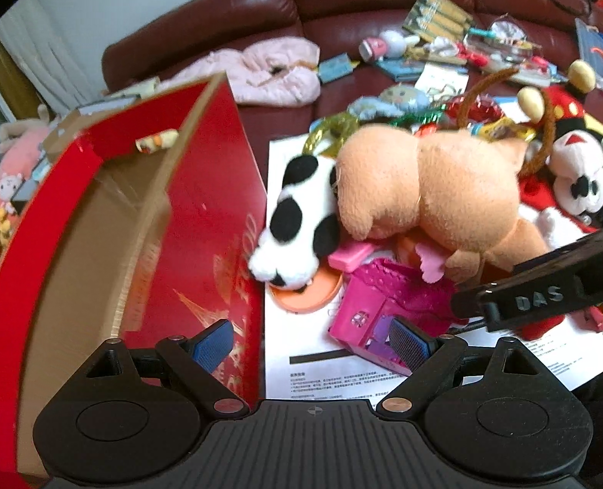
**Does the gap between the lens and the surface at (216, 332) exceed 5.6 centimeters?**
yep

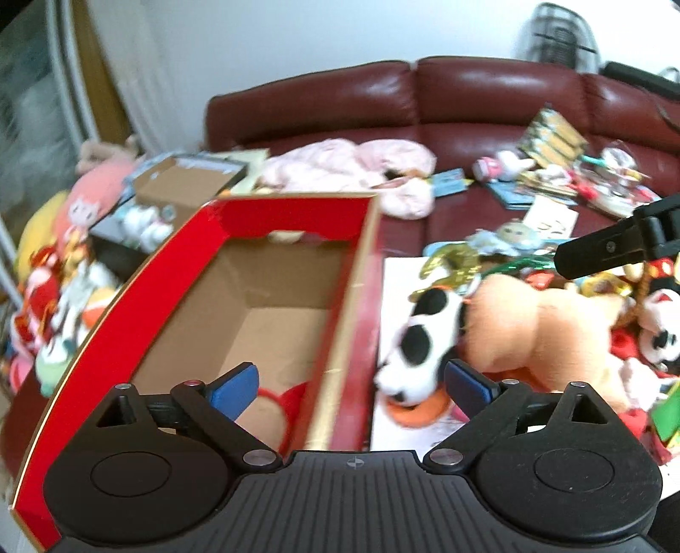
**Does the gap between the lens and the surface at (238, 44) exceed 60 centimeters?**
yep

